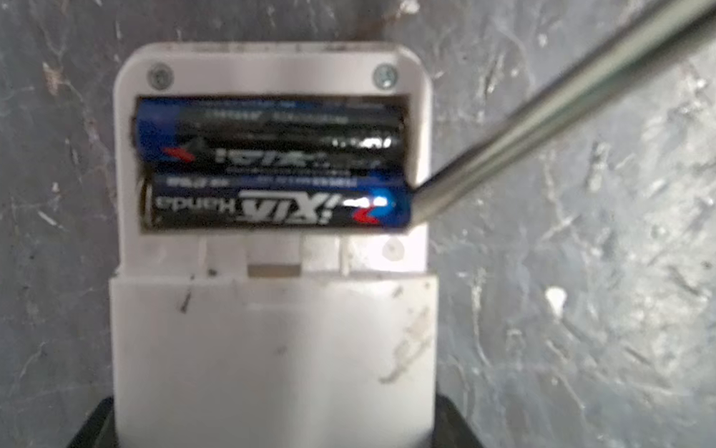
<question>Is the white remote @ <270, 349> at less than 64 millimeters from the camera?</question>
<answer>no</answer>
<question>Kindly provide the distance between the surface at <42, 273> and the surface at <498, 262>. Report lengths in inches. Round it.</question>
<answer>4 inches</answer>
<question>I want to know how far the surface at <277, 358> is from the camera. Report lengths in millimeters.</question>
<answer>82 millimeters</answer>
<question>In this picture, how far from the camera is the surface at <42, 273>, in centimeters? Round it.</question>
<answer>11 centimeters</answer>
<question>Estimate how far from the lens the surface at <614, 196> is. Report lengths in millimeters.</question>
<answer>93 millimeters</answer>
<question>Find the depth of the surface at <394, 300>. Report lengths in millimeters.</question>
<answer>83 millimeters</answer>
